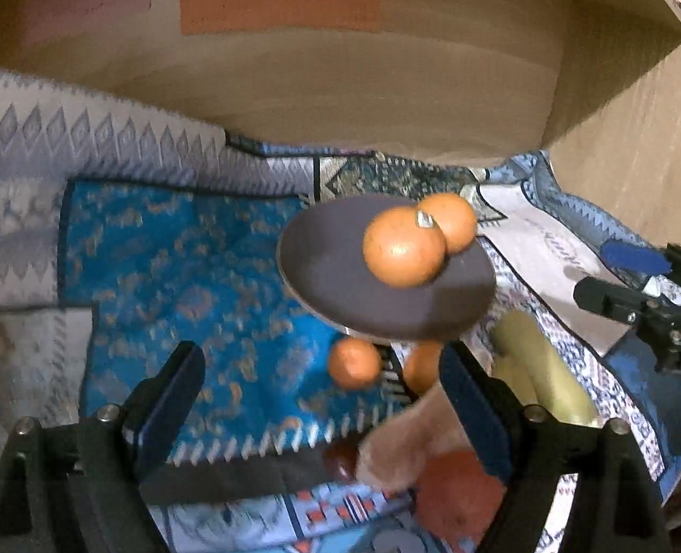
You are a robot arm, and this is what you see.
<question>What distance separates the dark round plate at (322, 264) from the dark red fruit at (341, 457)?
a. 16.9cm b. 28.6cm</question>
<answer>a</answer>
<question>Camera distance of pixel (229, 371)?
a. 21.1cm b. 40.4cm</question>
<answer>a</answer>
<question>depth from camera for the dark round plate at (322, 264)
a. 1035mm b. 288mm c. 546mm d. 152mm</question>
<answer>b</answer>
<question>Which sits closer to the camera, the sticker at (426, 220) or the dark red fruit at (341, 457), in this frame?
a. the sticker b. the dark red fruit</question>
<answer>b</answer>
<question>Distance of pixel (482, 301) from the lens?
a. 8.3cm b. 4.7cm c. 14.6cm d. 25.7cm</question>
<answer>d</answer>
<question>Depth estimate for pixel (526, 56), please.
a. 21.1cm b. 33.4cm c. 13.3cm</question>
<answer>b</answer>
